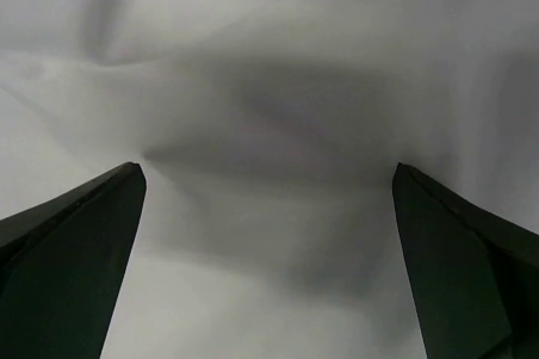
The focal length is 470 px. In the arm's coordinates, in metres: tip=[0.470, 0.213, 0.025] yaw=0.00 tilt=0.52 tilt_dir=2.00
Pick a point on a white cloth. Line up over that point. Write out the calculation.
White cloth: at (267, 16)
Spot straight below the gripper: (273, 165)
Gap right in the picture ~ -0.001 m
Gap up in the picture ~ 0.049 m
Picture right, in the arm's axes = (cos(yaw), sin(yaw)) = (cos(0.00), sin(0.00)) = (1.000, 0.000)
Picture up, in the arm's axes = (-sin(yaw), cos(yaw)) = (0.000, 1.000)
Move = gap right * picture right + gap up * picture up = -0.001 * (1.000, 0.000) + 0.049 * (0.000, 1.000) = (-0.001, 0.049) m
Goal = tip + move = (0.470, 0.213) + (-0.001, 0.049) = (0.469, 0.262) m
Distance to move = sqrt((-0.001)**2 + 0.049**2) = 0.049 m
Lined up before the move (within 0.02 m)? 0.049 >= 0.02, so no
